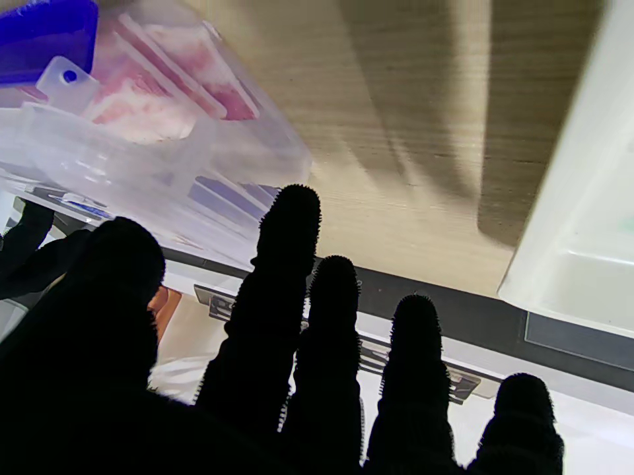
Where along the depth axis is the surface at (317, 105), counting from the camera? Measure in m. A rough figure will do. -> 0.18 meters
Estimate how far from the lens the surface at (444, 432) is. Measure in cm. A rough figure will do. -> 12 centimeters
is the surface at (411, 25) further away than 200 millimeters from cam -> No
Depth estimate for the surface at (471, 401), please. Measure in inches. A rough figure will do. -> 18 inches
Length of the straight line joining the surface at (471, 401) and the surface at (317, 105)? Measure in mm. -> 431 millimeters
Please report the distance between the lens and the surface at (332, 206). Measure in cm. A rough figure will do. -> 32 centimeters
